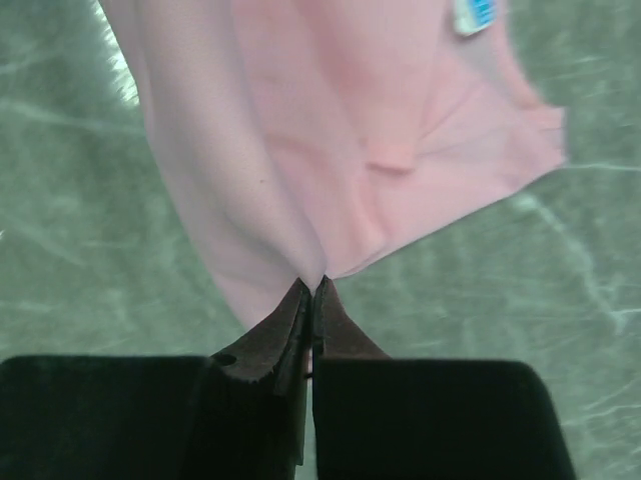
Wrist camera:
What is the distance between the point at (274,205) and the point at (543,44), measured point to point?
[A] 14 inches
[B] 22 inches
[C] 10 inches
[D] 33 inches
Answer:
C
What is the distance between the camera and the point at (20,143)?
[A] 71 inches
[B] 36 inches
[C] 9 inches
[D] 18 inches
Answer:
C
Camera-wise, the point at (333,304) or the point at (543,44), which is closer?
[A] the point at (543,44)
[B] the point at (333,304)
Answer:
B
Could you work out the distance between the point at (21,138) and the point at (419,302)?
[A] 11 inches
[B] 21 inches
Answer:
A
